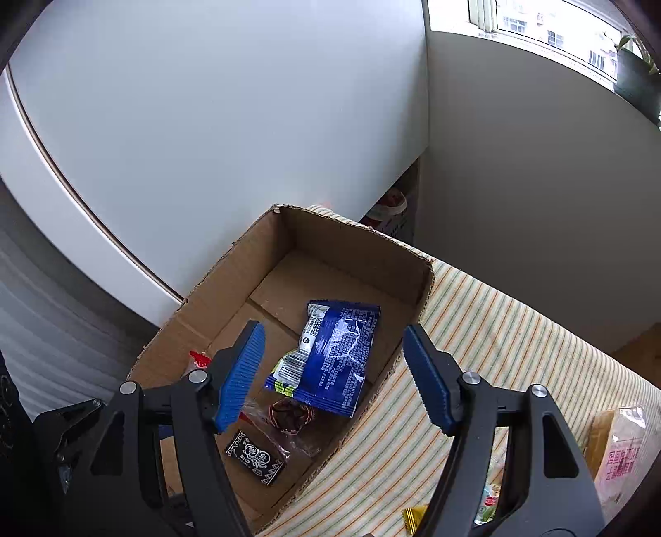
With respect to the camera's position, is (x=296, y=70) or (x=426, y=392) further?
(x=296, y=70)

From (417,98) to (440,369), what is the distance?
54.2cm

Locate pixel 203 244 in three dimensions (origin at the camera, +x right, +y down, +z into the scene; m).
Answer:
(-0.133, -0.017, 0.241)

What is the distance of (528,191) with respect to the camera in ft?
1.49

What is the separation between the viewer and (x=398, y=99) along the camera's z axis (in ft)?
1.28

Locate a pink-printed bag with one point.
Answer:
(620, 450)

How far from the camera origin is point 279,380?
0.17 metres

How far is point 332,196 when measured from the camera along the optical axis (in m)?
0.38

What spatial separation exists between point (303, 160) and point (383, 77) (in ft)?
0.69

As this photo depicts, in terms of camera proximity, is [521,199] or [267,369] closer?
[267,369]

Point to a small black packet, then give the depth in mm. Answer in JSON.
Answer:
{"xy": [256, 457], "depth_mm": 151}

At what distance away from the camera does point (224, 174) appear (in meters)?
0.23

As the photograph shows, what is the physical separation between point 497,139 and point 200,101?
562mm

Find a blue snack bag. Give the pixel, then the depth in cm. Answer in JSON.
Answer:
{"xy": [334, 357], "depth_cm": 17.8}

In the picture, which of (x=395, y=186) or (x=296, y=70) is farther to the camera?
(x=395, y=186)

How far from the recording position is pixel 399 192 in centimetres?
65.9

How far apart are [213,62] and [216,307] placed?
22.9 centimetres

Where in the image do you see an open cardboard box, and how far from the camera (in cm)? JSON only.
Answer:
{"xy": [355, 235], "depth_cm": 21.2}

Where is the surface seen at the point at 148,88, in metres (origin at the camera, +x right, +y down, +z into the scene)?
(-0.142, -0.134, 0.124)

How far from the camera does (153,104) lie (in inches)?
5.30

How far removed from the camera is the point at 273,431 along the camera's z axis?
160 millimetres
